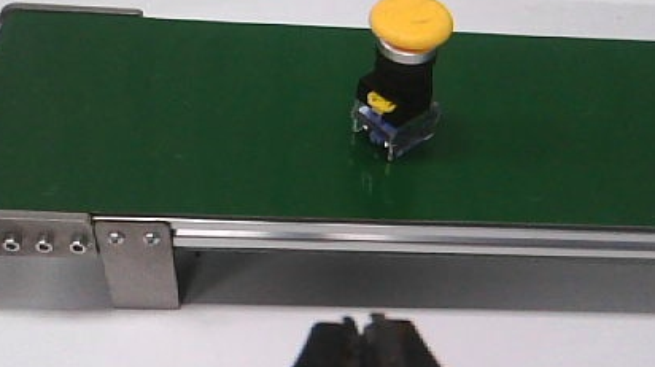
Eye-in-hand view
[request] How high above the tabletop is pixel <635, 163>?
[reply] Its height is 7.1cm.
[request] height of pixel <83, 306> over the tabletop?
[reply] Its height is 0.0cm.
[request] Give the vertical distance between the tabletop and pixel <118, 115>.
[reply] Its height is 6.8cm.
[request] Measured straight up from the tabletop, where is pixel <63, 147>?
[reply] It's 6.8cm up.
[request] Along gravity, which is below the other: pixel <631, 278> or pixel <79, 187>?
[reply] It's pixel <631, 278>.
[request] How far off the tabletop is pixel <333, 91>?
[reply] Its height is 6.9cm.
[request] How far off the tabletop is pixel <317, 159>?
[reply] Its height is 6.9cm.
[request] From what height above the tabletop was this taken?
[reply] The camera is at 34.7cm.
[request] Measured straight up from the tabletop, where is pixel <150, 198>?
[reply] It's 6.9cm up.
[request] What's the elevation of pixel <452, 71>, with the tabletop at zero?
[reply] Its height is 6.9cm.
